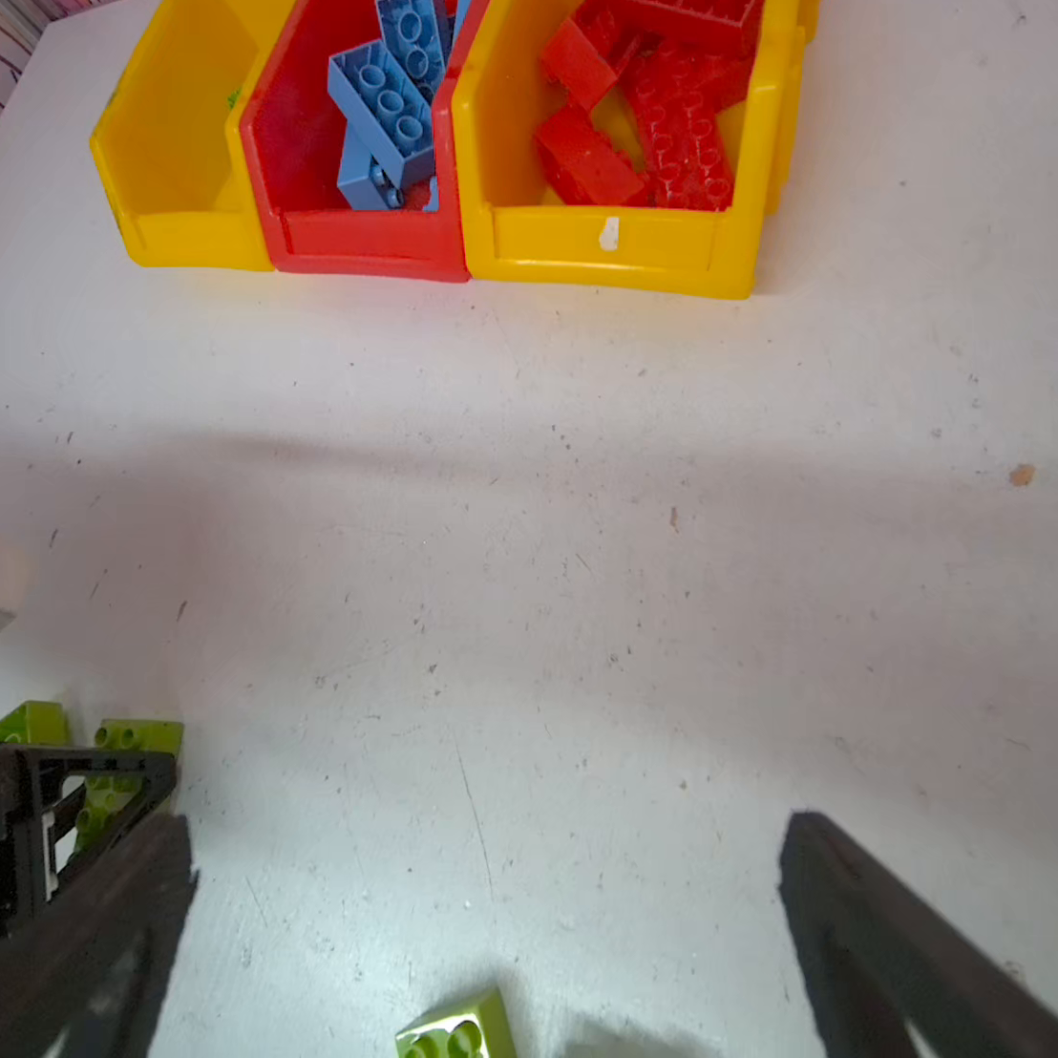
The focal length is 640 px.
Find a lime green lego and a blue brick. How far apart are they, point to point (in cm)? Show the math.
Lime green lego: pixel (39, 721), depth ≈ 31.9 cm
Blue brick: pixel (376, 96), depth ≈ 32.3 cm
Difference across the image ≈ 33.7 cm
Depth difference = 32.3 − 31.9 = 0.4 cm
Distance = √(difference across the image² + depth difference²) = √(33.7² + 0.4²) = 33.7 cm
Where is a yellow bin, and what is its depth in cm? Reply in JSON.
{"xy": [529, 240], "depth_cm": 27.0}
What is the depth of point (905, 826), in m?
0.192
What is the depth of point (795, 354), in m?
0.251
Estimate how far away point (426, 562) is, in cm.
28.4
